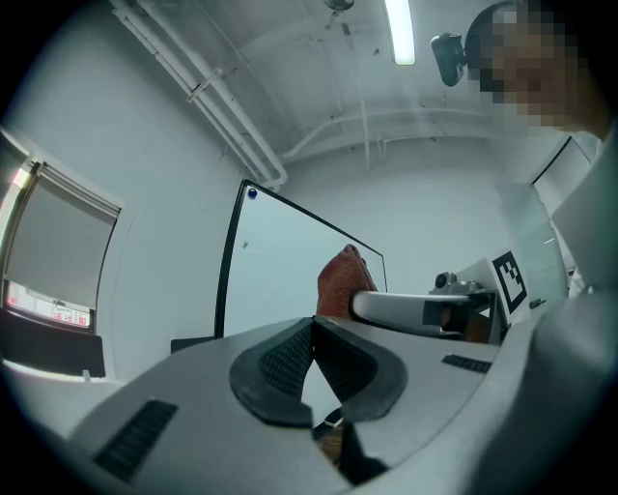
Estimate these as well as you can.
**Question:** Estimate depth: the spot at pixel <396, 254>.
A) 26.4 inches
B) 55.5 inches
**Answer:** B

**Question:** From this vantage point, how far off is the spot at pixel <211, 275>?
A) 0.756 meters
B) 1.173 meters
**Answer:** B

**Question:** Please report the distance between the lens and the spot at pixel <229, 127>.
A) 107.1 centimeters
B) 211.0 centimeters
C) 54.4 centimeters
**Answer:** A

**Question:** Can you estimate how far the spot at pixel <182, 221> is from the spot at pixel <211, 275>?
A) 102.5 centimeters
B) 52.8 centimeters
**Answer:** B

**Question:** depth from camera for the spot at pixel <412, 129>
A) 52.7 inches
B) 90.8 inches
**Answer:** A

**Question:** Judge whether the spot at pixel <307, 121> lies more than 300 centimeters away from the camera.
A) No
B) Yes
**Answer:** A

